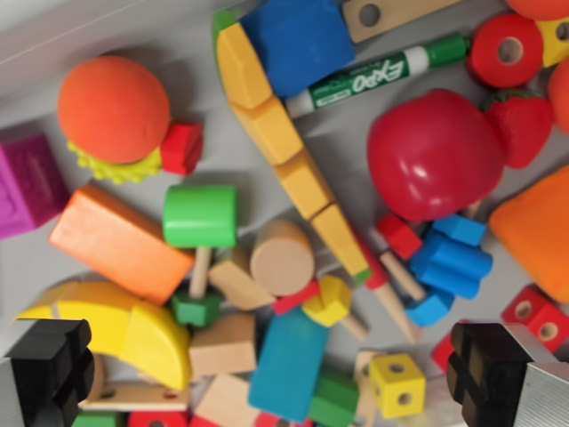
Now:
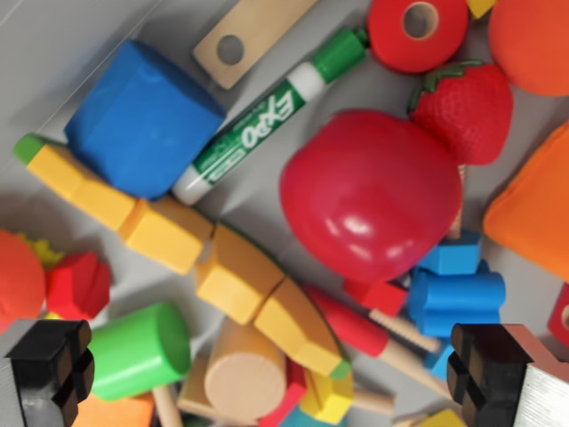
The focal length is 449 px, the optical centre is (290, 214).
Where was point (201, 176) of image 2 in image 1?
[311, 99]
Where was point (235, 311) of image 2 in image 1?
[302, 206]
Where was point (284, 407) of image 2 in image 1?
[297, 298]
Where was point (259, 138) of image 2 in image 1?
[365, 87]
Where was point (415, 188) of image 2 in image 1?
[477, 156]
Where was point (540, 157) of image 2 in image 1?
[548, 182]
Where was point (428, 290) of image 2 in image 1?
[438, 246]
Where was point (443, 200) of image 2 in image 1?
[490, 173]
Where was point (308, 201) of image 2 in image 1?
[400, 139]
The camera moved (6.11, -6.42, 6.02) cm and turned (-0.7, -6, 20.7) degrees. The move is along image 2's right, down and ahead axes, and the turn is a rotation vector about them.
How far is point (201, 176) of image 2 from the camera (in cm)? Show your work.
Same point in image 1: (311, 99)
Lens distortion: small
With the camera's turn undone = (311, 99) rotated by (0.7, 6, -20.7) degrees = (314, 84)
Disparity in x = 314 - 201 = 113 px
Pixels from centre = 314 - 290 = 24 px
Depth = (focal length * move right - pixels from centre * move ahead) / disparity = (449 * 6.11 - 24 * 6.02) / 113 = (2743.39 - 144.48) / 113 = 2598.91 / 113 = 23.0 cm
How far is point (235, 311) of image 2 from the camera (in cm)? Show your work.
Same point in image 1: (302, 206)
Lens distortion: small
With the camera's turn undone = (302, 206) rotated by (0.7, 6, -20.7) degrees = (344, 188)
Disparity in y = 188 - 311 = -123 px
Pixels from centre = 188 - 214 = -26 px
Depth = (focal length * move down - pixels from centre * move ahead) / disparity = (449 * (-6.42) - (-26) * 6.02) / (-123) = (-2882.58 - (-156.52)) / (-123) = -2726.06 / (-123) = 22.2 cm
